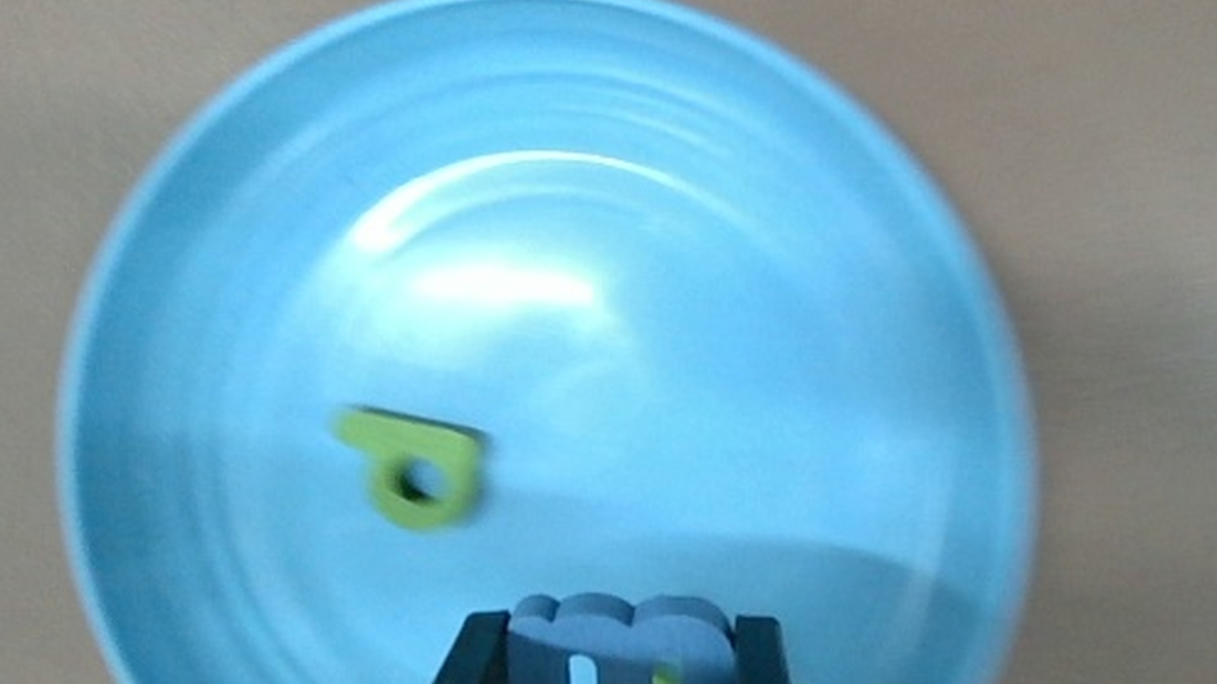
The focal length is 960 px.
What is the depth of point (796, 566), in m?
0.208
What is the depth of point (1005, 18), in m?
0.203
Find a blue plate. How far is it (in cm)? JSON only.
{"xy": [576, 225], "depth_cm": 20.5}
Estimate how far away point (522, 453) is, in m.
0.210
